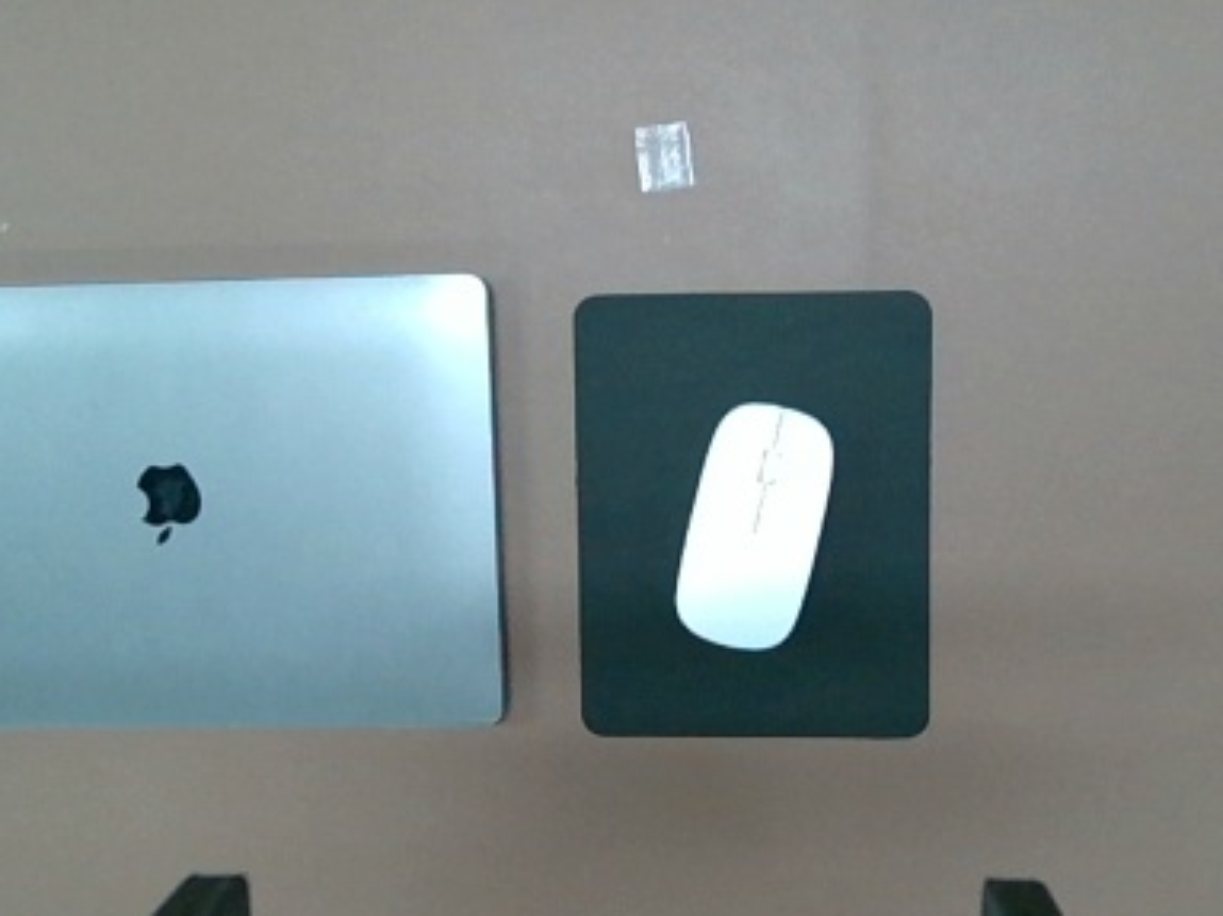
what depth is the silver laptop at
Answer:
22.9 inches
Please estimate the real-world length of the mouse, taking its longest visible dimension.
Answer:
4.4 inches
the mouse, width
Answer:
2.3 inches
